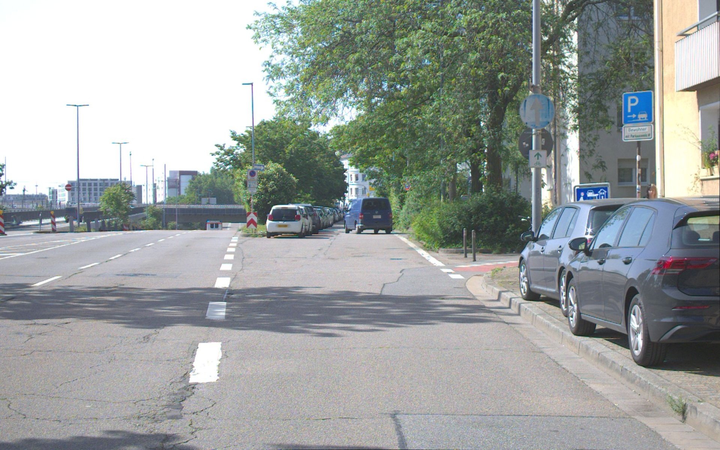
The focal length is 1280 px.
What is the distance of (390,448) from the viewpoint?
8032 mm

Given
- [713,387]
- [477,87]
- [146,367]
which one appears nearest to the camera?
[713,387]

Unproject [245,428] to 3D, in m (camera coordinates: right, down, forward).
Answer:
(-0.75, 1.38, 8.60)

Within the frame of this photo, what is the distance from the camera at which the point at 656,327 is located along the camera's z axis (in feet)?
36.0

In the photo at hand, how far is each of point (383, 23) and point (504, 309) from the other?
22.6 meters

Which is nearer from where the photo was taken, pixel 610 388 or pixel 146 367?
pixel 610 388

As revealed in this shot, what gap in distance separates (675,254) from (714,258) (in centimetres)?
34

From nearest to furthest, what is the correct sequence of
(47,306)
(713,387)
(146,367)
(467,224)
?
1. (713,387)
2. (146,367)
3. (47,306)
4. (467,224)

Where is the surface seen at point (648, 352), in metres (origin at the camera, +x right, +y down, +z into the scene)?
(2.56, 1.15, 11.30)

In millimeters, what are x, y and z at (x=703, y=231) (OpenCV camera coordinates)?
(2878, 94, 10687)

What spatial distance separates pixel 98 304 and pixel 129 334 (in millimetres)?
4222

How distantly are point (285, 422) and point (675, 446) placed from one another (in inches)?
105

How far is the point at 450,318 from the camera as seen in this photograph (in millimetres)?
16842

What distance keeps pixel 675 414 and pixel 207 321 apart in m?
7.83

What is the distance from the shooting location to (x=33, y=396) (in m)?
10.1

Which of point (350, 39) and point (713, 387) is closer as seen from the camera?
point (713, 387)

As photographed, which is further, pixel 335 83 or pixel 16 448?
pixel 335 83

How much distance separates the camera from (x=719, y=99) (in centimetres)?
2448

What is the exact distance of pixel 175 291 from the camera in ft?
70.1

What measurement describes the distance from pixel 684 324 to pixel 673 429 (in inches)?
72.1

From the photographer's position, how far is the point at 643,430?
8860 millimetres

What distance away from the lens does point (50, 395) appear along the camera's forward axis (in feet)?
33.4

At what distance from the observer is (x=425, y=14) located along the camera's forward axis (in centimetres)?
3890
